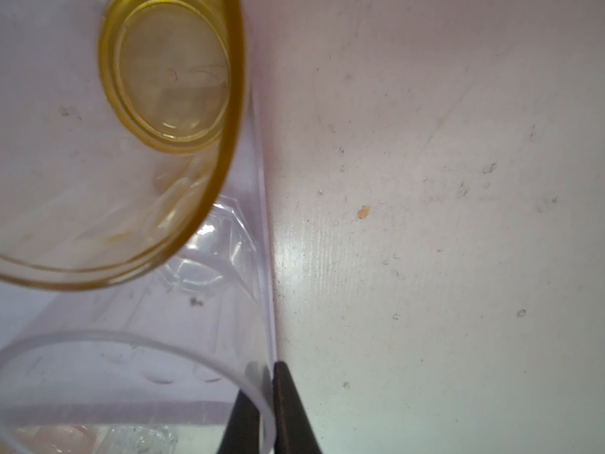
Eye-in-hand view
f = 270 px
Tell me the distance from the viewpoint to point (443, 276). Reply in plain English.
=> The camera's distance to point (443, 276) comes out to 17.8 centimetres.
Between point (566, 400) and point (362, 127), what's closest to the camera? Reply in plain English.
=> In this photo, of point (566, 400) and point (362, 127), the one closer to the camera is point (362, 127).
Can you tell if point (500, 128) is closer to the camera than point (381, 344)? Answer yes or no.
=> Yes.
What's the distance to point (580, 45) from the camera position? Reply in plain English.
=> Point (580, 45) sits 13.1 centimetres from the camera.
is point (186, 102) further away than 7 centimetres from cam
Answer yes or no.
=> Yes.
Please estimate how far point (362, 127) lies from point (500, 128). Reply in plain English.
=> The distance of point (362, 127) from point (500, 128) is about 6.5 centimetres.
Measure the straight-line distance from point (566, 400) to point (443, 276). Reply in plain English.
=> The direct distance between point (566, 400) and point (443, 276) works out to 15.7 centimetres.
